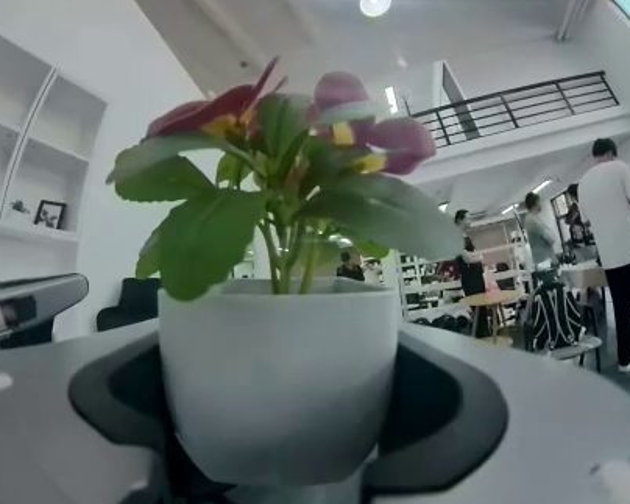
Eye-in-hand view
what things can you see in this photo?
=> there's a potted plant, dark gripper fingers, shelves, a small table, chairs, a railing and a few people.
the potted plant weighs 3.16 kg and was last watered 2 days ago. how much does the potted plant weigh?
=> 3.16 kg
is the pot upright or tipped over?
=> it's upright
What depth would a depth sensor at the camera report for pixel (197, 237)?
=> Approximately 0.07 metres.
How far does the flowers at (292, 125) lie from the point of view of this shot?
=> 0.08 metres or so.
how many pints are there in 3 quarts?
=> 6 pints
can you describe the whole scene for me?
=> a potted plant with purple-red and yellow petals is right in front of the camera, between two dark gripper fingers. behind it is a bright white room with shelves on the left and several people standing around on the right. there's an upper level with a dark railing above them.
